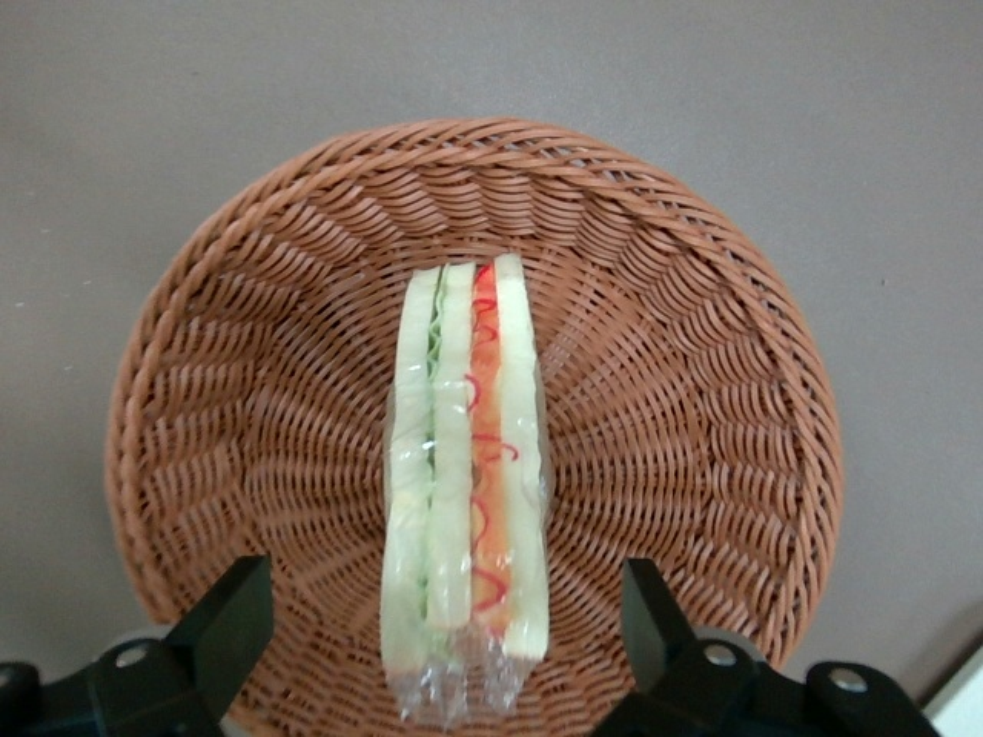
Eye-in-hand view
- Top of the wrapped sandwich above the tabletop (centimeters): 13.4
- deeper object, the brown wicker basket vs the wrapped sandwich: brown wicker basket
